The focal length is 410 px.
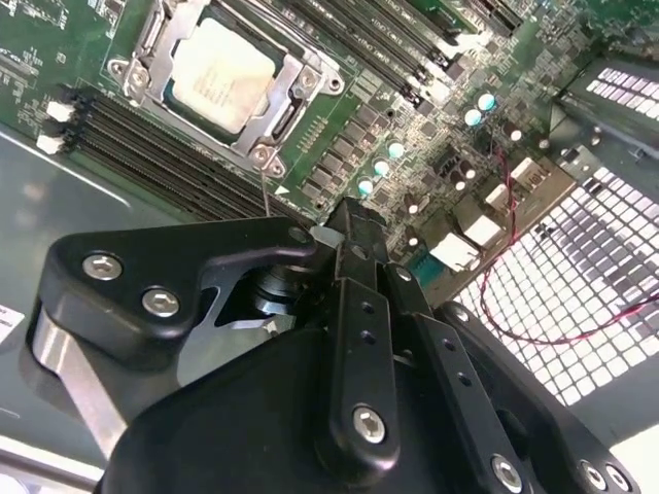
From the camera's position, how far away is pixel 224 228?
9.7cm

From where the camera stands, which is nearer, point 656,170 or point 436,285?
point 656,170

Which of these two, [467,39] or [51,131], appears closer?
[467,39]

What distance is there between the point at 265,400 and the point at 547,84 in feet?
0.684

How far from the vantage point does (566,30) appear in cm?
18.8

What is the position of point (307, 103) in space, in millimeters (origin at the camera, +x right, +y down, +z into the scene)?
(-10, -71, 205)

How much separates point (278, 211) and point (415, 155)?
3.30 inches

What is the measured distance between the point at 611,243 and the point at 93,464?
203 millimetres

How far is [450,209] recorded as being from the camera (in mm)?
239

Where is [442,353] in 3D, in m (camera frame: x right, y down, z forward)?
(0.024, 0.023, 0.087)

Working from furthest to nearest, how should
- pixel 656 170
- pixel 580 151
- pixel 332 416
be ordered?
pixel 580 151
pixel 656 170
pixel 332 416

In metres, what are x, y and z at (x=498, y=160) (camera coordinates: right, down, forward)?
(0.093, -0.046, 0.221)

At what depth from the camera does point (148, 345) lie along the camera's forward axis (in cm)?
6.5

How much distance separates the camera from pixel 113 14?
0.190m

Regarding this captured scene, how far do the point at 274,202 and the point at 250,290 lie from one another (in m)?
0.139

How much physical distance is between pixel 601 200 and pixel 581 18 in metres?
0.085

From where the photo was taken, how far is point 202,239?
89mm

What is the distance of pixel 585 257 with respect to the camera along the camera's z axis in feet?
0.552

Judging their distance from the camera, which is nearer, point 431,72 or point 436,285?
point 431,72

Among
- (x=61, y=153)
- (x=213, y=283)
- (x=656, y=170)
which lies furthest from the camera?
(x=61, y=153)

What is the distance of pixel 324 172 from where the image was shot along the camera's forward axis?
223mm

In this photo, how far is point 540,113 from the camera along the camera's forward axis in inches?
8.21
